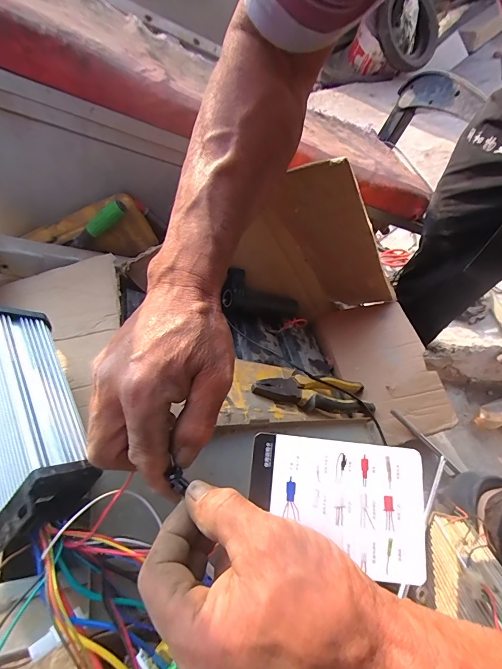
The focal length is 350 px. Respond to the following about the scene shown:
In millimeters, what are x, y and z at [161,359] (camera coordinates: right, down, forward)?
(-53, 15, 207)

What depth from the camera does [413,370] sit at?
0.519m

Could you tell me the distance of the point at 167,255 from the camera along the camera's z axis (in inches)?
10.10

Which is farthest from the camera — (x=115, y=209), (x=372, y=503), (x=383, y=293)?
(x=383, y=293)

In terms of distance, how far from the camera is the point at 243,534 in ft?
0.532

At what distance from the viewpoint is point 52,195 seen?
49.9 cm

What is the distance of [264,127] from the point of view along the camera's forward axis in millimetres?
289

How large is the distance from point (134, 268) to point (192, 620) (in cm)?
40.9

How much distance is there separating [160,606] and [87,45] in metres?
0.506

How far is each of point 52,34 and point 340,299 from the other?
0.518 m

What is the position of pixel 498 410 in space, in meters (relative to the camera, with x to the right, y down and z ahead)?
(0.715, 0.219, 0.979)

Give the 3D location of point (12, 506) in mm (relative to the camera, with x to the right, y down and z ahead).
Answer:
(-149, 108, 218)

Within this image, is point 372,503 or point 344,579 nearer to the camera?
point 344,579

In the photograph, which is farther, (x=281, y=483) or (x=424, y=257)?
(x=424, y=257)

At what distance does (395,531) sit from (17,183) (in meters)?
0.574

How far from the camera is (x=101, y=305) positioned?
412 millimetres

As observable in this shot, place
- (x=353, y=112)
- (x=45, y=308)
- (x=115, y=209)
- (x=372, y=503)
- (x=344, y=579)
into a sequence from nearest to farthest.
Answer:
1. (x=344, y=579)
2. (x=372, y=503)
3. (x=45, y=308)
4. (x=115, y=209)
5. (x=353, y=112)

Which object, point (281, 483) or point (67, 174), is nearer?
point (281, 483)

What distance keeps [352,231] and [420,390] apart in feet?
0.818

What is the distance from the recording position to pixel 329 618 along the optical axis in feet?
0.441

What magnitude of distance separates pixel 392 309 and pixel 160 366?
0.507 meters

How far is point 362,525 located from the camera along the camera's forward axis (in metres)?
0.190

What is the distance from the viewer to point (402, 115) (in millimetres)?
797
